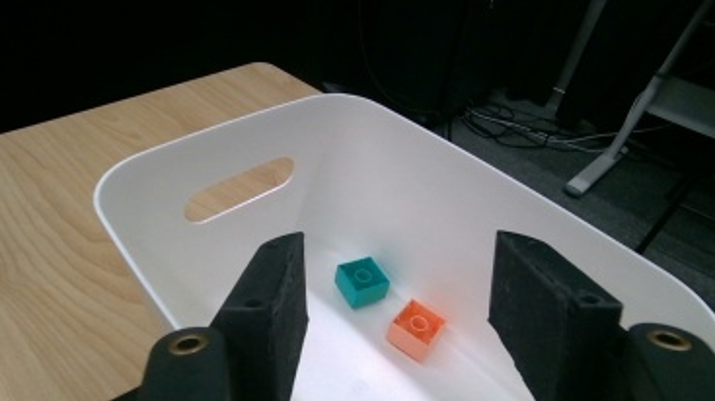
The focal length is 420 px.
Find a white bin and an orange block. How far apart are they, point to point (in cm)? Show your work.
White bin: pixel (388, 197), depth ≈ 30.7 cm
Orange block: pixel (417, 326), depth ≈ 30.7 cm
Gap in the image plane ≈ 9.6 cm
Depth gap = 30.7 - 30.7 = 0.0 cm
Total distance = sqrt(gap in the image plane^2 + depth gap^2) = sqrt(9.6^2 + 0.0^2) = 9.6 cm
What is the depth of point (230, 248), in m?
0.295
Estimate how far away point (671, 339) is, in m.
0.066
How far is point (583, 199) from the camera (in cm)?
162.5
